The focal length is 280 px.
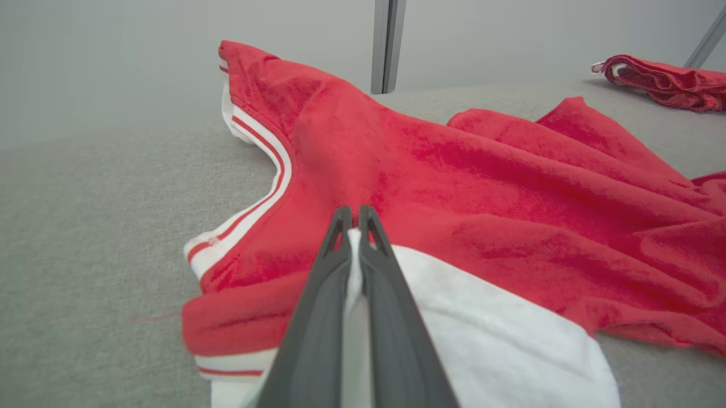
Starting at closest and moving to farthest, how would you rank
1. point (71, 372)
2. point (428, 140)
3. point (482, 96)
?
point (71, 372) → point (428, 140) → point (482, 96)

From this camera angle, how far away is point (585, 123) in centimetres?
24.4

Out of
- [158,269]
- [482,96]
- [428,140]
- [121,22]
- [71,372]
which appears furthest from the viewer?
[121,22]

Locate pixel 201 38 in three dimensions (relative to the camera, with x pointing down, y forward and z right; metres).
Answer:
(-0.291, 0.509, -0.303)

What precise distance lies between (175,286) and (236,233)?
0.043 m

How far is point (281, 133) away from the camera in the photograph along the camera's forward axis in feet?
0.665

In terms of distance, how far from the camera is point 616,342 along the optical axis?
0.137 metres

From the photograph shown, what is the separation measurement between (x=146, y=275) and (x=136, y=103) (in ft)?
1.860

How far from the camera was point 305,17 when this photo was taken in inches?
20.99

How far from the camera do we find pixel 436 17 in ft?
1.975

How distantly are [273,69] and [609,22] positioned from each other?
0.966m

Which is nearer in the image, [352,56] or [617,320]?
[617,320]

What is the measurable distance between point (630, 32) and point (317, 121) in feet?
3.504

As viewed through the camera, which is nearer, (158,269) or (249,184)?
(158,269)

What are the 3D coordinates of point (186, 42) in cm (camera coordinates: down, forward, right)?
(-28.3, 50.7, -33.1)

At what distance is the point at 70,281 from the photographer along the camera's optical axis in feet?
0.492

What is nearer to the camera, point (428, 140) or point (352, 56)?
point (428, 140)

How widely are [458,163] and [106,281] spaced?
232 millimetres

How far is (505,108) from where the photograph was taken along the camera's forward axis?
324 millimetres

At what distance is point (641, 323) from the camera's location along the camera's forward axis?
13.4cm

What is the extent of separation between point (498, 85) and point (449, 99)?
105 millimetres

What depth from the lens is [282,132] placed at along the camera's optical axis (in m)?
0.203

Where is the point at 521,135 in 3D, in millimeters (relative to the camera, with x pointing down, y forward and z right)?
(-48, 226, 130)
